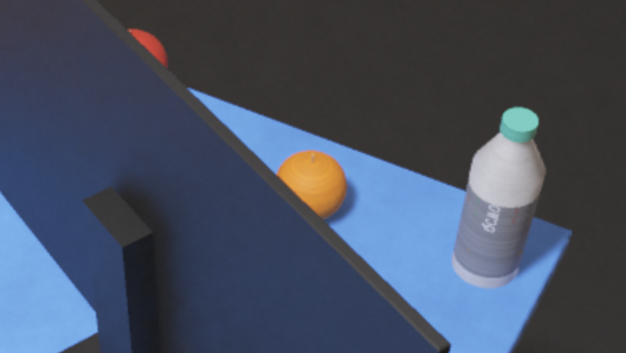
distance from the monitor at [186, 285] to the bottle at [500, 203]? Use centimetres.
About 37.4 cm.
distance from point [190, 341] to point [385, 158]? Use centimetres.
About 156.9 cm.
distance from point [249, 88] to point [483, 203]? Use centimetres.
About 147.2 cm.
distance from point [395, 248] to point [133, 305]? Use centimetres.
About 40.0 cm.
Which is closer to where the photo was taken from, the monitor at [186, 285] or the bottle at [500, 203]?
The monitor.
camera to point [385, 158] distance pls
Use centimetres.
About 242.1 cm.
